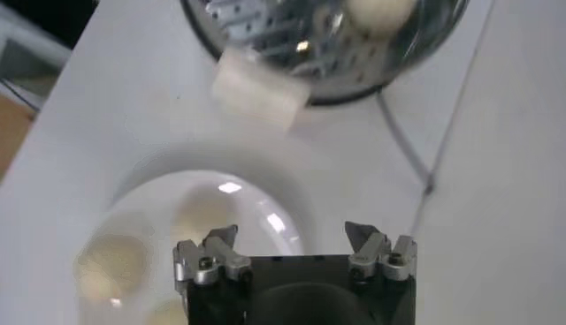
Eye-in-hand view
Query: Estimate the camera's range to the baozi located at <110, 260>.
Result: Roughly 405 mm.
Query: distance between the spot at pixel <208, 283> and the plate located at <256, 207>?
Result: Roughly 299 mm.
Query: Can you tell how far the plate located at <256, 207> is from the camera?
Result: Roughly 445 mm.
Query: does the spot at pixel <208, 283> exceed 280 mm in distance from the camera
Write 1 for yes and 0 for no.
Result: 0
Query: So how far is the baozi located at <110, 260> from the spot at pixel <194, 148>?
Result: Roughly 194 mm.
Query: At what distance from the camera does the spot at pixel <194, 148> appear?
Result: Roughly 449 mm.
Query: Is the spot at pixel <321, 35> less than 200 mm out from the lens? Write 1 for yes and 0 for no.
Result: 0
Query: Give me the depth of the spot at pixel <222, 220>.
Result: Roughly 439 mm.
